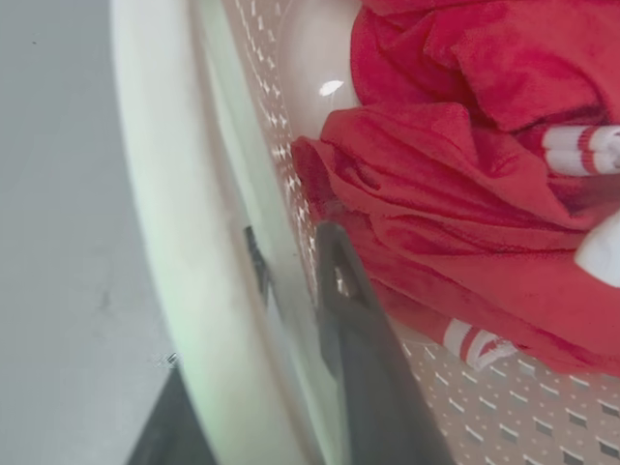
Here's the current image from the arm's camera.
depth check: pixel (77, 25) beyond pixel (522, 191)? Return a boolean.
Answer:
True
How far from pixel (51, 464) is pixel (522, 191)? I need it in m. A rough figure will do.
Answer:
0.43
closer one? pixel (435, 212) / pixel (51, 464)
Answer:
pixel (435, 212)
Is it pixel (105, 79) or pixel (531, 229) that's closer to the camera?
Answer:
pixel (531, 229)
